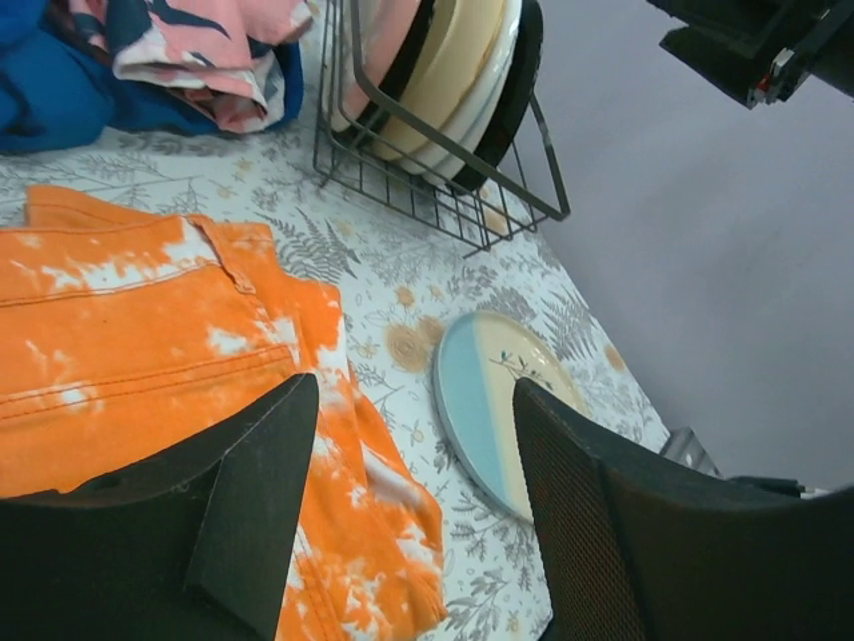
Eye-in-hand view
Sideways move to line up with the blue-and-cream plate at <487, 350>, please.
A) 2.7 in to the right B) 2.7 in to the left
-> A
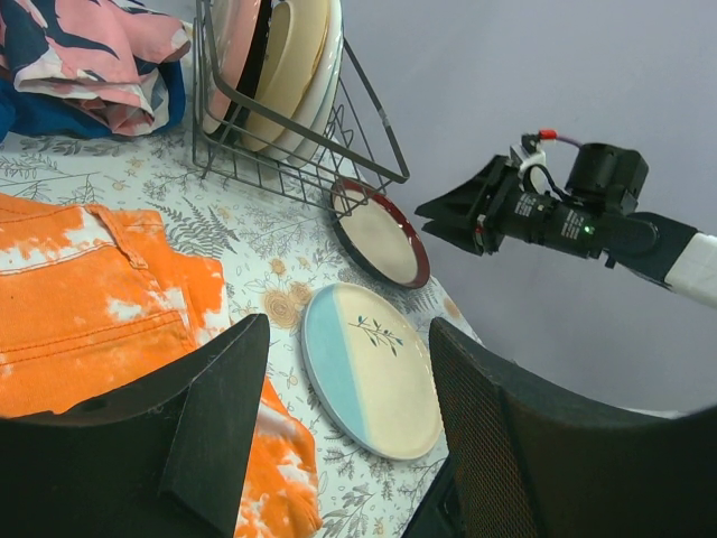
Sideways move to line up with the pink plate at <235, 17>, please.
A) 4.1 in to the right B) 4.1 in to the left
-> B
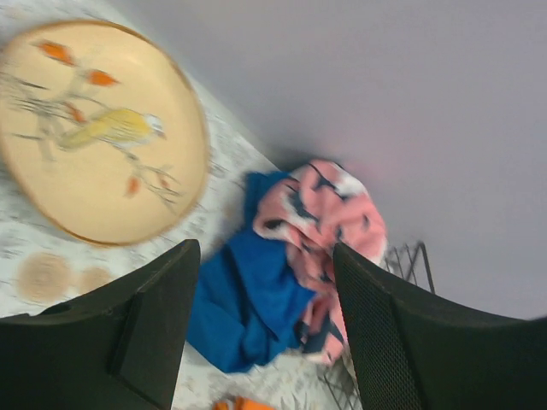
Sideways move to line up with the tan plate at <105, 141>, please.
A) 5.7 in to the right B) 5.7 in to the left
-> B
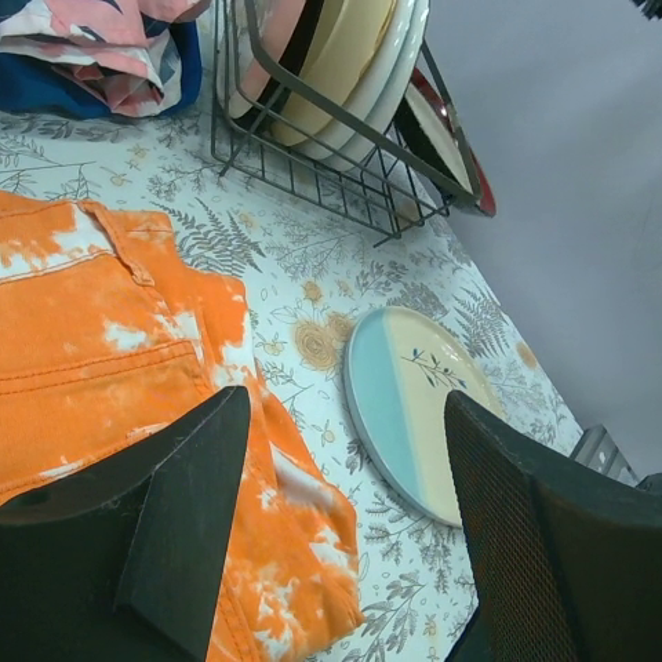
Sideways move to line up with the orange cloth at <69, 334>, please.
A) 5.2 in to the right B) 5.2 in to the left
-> B
